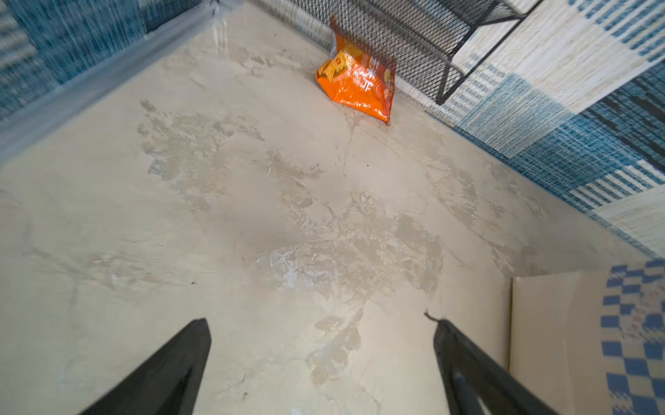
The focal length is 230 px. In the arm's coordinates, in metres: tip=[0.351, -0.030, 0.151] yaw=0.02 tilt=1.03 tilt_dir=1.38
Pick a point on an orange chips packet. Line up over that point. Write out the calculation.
Orange chips packet: pixel (354, 78)
Spot straight below the gripper: (268, 341)
Gap right in the picture ≈ 0.090 m
Gap up in the picture ≈ 0.321 m
Picture right, in the arm's axes = (cos(yaw), sin(yaw)) = (cos(0.02), sin(0.02)) = (1.000, 0.020)
Picture up, in the arm's axes = (-sin(yaw), cos(yaw)) = (-0.020, 1.000)
Move = gap right * picture right + gap up * picture up = 0.090 * (1.000, 0.020) + 0.321 * (-0.020, 1.000) = (0.084, 0.323) m
Goal = tip + move = (0.351, -0.030) + (0.084, 0.323) = (0.435, 0.293) m
Distance to move = sqrt(0.084^2 + 0.323^2) = 0.334 m
Lined up before the move (within 0.02 m)? 0.334 >= 0.02, so no
